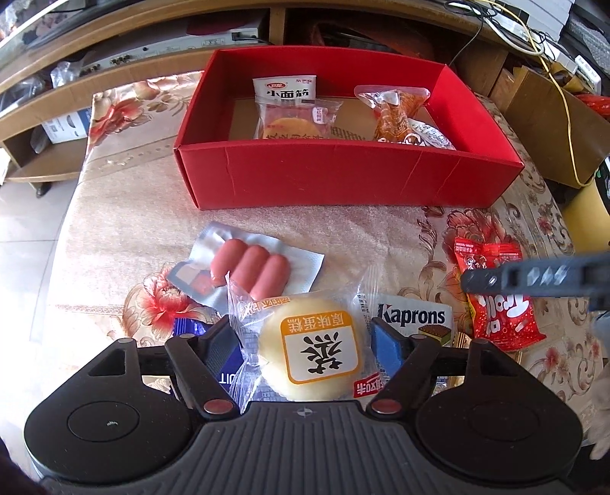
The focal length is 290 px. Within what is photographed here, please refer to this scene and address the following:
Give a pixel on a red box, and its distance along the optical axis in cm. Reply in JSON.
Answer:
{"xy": [343, 179], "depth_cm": 20.2}

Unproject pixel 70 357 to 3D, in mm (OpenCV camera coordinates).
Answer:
(-182, 78, 156)

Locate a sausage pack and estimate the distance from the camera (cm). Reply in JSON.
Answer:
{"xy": [248, 267], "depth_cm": 18.7}

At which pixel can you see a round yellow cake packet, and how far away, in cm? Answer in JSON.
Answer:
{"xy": [313, 354], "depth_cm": 11.4}

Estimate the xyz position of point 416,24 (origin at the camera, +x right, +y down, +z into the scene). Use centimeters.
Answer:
(21.5, -44.7, 37.9)

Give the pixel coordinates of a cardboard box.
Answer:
[553, 114]

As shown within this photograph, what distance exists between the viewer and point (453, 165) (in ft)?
0.621

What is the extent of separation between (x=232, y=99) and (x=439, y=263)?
282 mm

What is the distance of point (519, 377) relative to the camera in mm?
61

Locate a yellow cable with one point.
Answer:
[564, 95]

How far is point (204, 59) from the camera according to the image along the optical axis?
11.43 inches

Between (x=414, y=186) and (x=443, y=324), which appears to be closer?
(x=443, y=324)

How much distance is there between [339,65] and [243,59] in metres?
0.111

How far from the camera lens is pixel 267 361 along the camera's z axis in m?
0.112

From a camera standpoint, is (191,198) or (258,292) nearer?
(258,292)

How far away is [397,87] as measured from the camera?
26.9 centimetres

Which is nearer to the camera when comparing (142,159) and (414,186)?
(414,186)

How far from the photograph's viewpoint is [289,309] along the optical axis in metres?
0.126

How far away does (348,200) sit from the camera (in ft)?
0.743

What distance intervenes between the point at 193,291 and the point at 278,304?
0.263 ft

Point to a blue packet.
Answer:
(233, 367)

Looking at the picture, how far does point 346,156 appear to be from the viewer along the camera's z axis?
0.590 ft

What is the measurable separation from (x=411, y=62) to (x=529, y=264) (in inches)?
11.27
